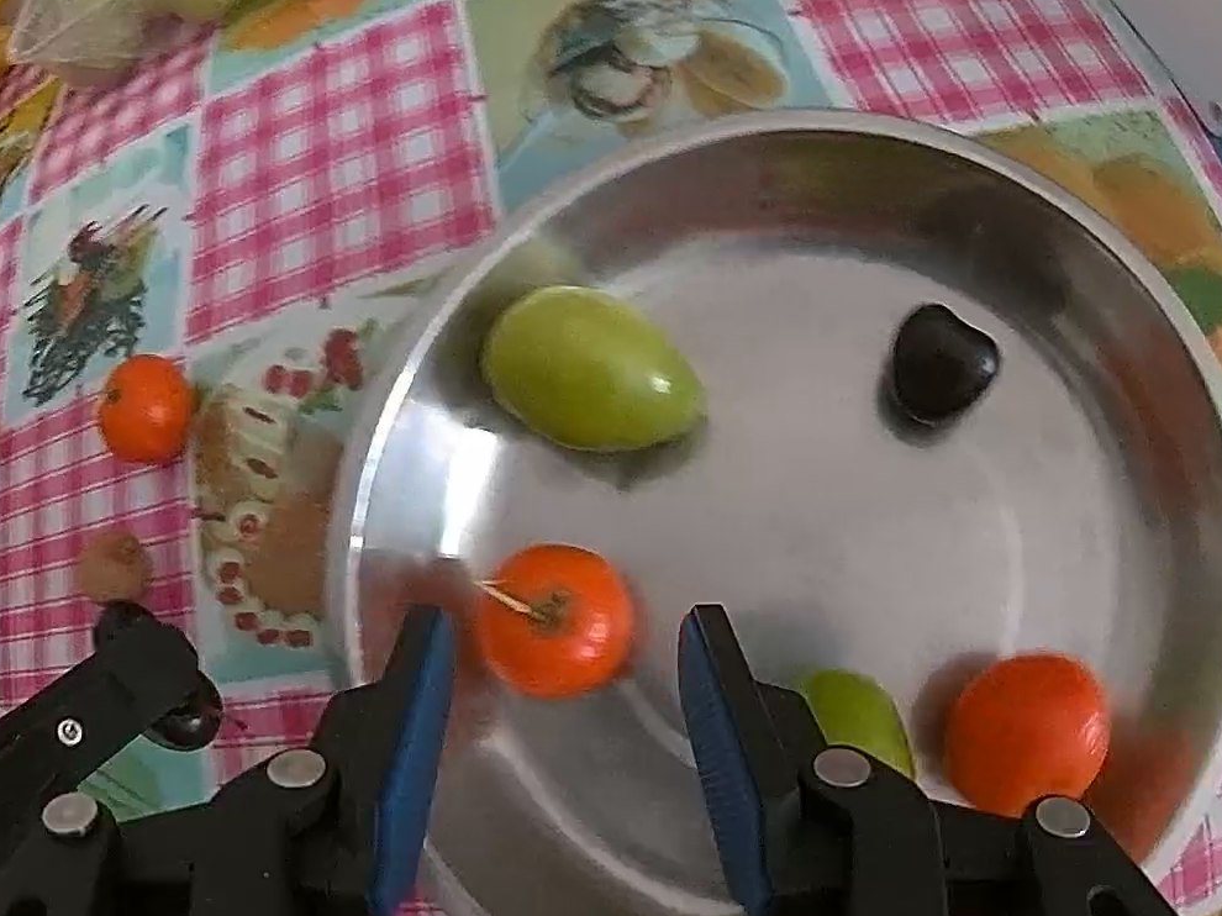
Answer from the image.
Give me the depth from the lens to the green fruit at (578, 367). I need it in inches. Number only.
7.2
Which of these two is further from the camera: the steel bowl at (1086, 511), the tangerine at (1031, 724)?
steel bowl
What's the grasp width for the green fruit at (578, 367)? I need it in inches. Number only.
2.1
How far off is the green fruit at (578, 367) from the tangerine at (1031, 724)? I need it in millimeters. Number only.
137
